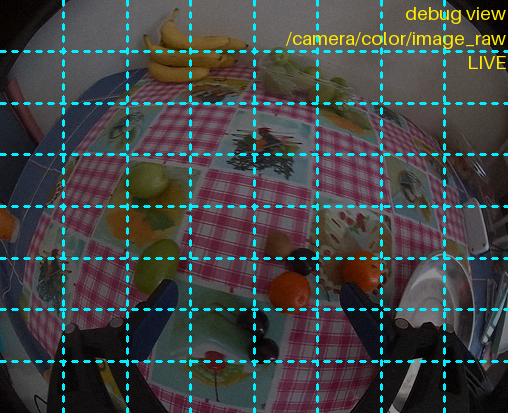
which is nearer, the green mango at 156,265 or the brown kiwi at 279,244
green mango

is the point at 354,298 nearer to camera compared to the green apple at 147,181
yep

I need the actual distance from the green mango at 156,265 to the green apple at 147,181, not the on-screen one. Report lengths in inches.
3

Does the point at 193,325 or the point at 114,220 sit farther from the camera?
point at 114,220

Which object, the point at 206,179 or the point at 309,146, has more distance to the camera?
point at 309,146

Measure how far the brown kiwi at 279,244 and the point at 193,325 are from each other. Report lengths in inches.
4

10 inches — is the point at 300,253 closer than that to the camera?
yep

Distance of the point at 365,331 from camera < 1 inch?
nope

